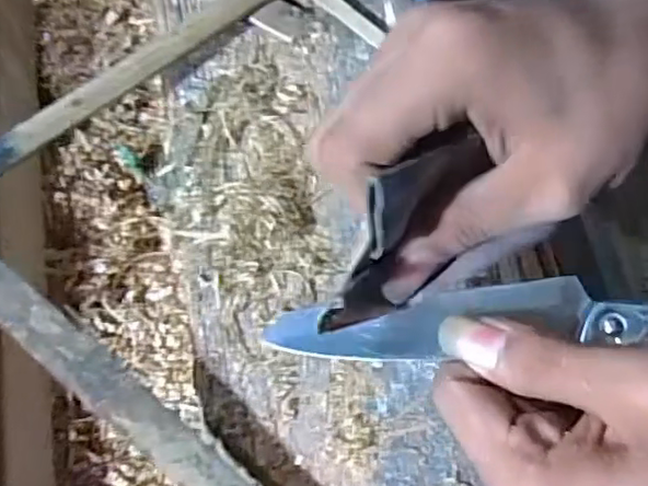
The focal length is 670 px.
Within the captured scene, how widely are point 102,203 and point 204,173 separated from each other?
1.325 ft

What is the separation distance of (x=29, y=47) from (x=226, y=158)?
6.44 inches

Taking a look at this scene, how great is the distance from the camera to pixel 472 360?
0.21m

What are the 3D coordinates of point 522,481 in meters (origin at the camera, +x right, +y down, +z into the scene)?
(0.057, 0.068, 0.187)

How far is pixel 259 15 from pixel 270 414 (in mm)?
185

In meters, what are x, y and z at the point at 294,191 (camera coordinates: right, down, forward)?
(-0.013, -0.024, 0.308)

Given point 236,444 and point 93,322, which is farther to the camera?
point 93,322

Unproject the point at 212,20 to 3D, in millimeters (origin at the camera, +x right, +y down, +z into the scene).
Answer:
(-51, -103, 318)

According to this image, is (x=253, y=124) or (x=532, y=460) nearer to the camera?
(x=532, y=460)

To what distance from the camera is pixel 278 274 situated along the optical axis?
304 millimetres

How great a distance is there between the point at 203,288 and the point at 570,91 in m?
0.18

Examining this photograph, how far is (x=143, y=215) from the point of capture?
70.0 cm

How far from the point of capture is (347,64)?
0.32m

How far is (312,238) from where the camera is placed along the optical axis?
1.000 ft

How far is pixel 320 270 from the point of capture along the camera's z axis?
29.9 cm

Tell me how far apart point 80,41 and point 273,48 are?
525 millimetres

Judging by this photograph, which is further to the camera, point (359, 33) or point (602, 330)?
point (359, 33)

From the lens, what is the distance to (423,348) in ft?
0.73

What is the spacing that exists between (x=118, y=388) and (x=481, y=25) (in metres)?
0.20

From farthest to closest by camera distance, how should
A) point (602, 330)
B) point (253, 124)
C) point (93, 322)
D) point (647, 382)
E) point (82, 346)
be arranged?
point (93, 322) > point (253, 124) > point (82, 346) > point (602, 330) > point (647, 382)

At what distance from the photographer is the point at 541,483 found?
18.4 cm

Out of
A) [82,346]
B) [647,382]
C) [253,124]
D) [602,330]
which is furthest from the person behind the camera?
[253,124]

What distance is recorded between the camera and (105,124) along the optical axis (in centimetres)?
72.0
